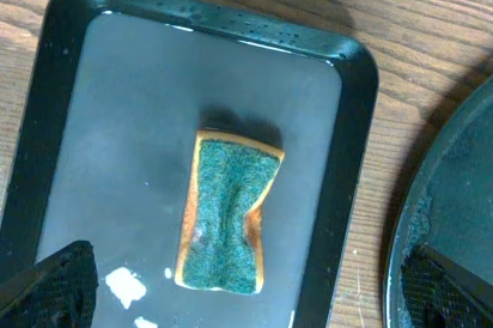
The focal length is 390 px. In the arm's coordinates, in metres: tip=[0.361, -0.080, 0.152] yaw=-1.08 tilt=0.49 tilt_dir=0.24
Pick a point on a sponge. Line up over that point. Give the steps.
Sponge: pixel (236, 162)
Where the gripper would land: (218, 187)
Gap right in the picture ≈ 0.010 m
Gap up in the picture ≈ 0.015 m
Picture right, in the arm's axes = (cos(yaw), sin(yaw)) = (cos(-1.08), sin(-1.08)) = (0.471, -0.882)
Picture up, in the arm's axes = (-sin(yaw), cos(yaw)) = (0.882, 0.471)
Move = gap right × picture right + gap up × picture up = 0.010 × (0.471, -0.882) + 0.015 × (0.882, 0.471) = (0.018, -0.002) m
New position = tip + move = (0.361, -0.080) + (0.018, -0.002) = (0.379, -0.082) m
Distance to move = √(0.018² + (-0.002)²) = 0.018 m
Lined up already (within 0.02 m)? 0.018 < 0.02, so yes
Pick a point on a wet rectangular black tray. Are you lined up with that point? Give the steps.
Wet rectangular black tray: pixel (160, 65)
Where the gripper would land: (218, 187)
Gap right in the picture ≈ -0.036 m
Gap up in the picture ≈ 0.075 m
Picture right, in the arm's axes = (cos(yaw), sin(yaw)) = (cos(-1.08), sin(-1.08)) = (0.471, -0.882)
Picture up, in the arm's axes = (-sin(yaw), cos(yaw)) = (0.882, 0.471)
Move = gap right × picture right + gap up × picture up = -0.036 × (0.471, -0.882) + 0.075 × (0.882, 0.471) = (0.049, 0.067) m
New position = tip + move = (0.361, -0.080) + (0.049, 0.067) = (0.410, -0.013) m
Distance to move = √(0.049² + 0.067²) = 0.083 m
Lined up (within 0.02 m)? 0.083 ≥ 0.02, so no
